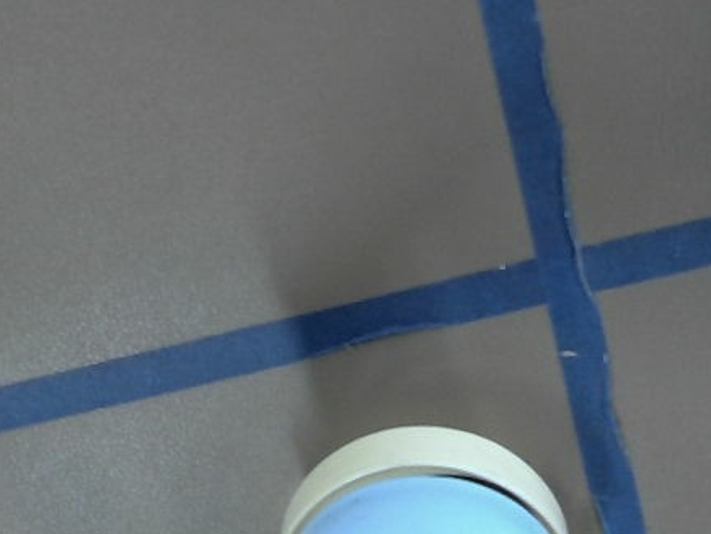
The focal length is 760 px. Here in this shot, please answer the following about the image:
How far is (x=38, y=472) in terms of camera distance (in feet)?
0.59

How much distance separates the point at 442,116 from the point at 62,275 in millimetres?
86

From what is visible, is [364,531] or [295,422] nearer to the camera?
[364,531]

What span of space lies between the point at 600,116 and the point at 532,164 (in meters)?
0.02

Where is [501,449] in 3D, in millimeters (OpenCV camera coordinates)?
(32, 39, 164)

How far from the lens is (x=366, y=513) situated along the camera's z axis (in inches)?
5.74

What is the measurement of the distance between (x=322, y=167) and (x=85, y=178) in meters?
0.05

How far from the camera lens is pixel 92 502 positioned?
18.0 cm

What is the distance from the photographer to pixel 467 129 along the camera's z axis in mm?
148

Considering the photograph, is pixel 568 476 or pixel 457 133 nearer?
pixel 457 133

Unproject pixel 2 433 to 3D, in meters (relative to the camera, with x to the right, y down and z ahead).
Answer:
(-0.078, 0.037, 0.177)

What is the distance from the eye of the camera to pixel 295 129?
15.1cm

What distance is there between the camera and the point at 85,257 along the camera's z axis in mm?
163

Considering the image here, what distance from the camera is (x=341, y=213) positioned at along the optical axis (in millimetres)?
156

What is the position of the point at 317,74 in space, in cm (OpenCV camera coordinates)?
(-0.7, -3.8, 14.7)

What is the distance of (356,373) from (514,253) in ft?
0.14

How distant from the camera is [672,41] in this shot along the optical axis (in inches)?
5.50

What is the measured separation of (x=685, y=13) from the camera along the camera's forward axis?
0.14 m

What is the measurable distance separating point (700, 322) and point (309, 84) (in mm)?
95

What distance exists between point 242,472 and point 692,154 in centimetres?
11.9
